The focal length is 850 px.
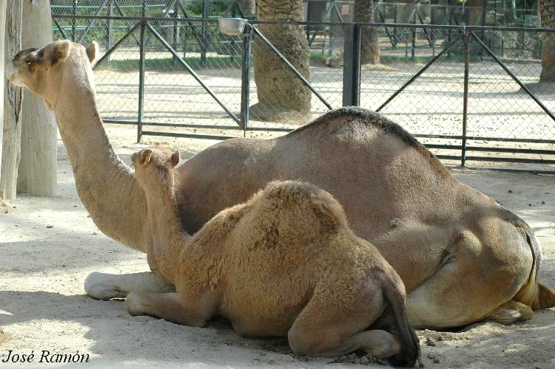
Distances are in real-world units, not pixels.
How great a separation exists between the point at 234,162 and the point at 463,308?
172 cm

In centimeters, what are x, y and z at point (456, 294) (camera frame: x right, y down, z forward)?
(111, 68, 529)

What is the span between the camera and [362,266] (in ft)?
14.6

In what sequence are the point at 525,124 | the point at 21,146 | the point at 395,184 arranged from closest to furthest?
the point at 395,184
the point at 21,146
the point at 525,124

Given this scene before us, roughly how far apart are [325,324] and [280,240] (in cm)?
56

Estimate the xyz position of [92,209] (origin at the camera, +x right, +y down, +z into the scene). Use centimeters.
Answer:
(-128, 18, 592)

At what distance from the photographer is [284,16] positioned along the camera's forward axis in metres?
15.9

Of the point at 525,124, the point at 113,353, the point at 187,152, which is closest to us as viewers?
the point at 113,353

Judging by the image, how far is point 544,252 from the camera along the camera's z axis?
7.56 meters

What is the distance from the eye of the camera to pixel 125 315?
5.11 meters

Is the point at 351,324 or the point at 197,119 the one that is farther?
the point at 197,119

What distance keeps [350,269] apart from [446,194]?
1.27m

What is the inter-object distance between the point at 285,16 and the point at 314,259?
11.9 metres

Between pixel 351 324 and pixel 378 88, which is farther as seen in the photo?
pixel 378 88

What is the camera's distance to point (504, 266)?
535cm

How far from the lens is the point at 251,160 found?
5.52 m

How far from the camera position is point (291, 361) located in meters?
4.40

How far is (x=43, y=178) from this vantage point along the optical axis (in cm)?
920

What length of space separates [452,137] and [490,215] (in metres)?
6.87

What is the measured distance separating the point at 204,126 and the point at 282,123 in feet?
7.19

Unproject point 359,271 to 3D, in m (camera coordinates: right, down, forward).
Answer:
(0.43, 0.45, 4.43)

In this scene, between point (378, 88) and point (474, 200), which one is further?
point (378, 88)

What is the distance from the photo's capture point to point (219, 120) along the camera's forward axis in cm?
1563
